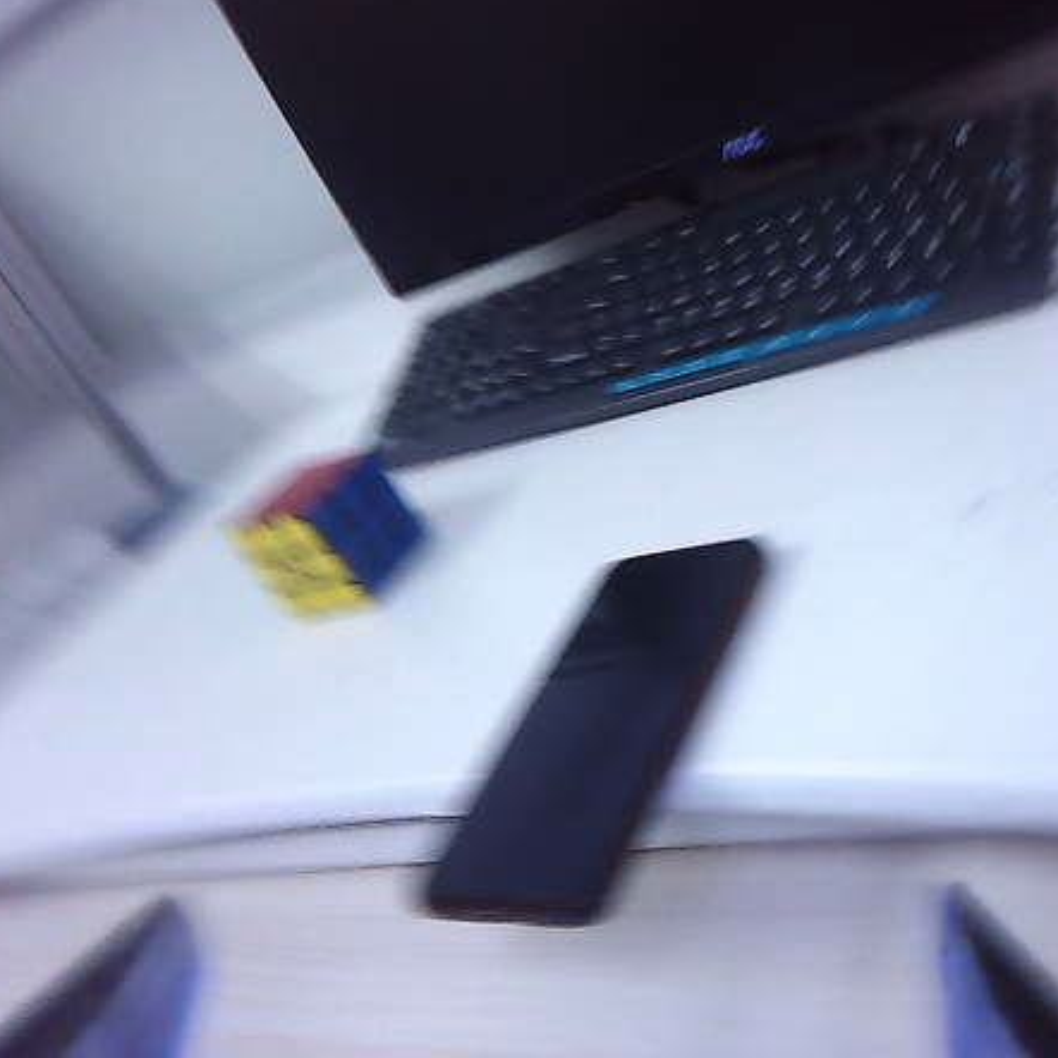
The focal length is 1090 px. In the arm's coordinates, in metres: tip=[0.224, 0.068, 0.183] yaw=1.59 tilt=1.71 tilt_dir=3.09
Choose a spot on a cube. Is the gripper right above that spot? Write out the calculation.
Cube: at (324, 532)
Going straight down, the gripper lands: below the picture
Error right in the picture ≈ -0.210 m
Error up in the picture ≈ 0.379 m
Picture right, in the arm's axes = (cos(yaw), sin(yaw)) = (cos(1.59), sin(1.59)) = (-0.019, 1.000)
Picture up, in the arm's axes = (-sin(yaw), cos(yaw)) = (-1.000, -0.019)
Move = error right · picture right + error up · picture up = -0.210 · (-0.019, 1.000) + 0.379 · (-1.000, -0.019) = (-0.375, -0.217) m
New position = tip + move = (0.224, 0.068) + (-0.375, -0.217) = (-0.151, -0.149) m
Distance to move = √((-0.375)² + (-0.217)²) = 0.433 m
Lined up (within 0.02 m)? 0.433 ≥ 0.02, so no
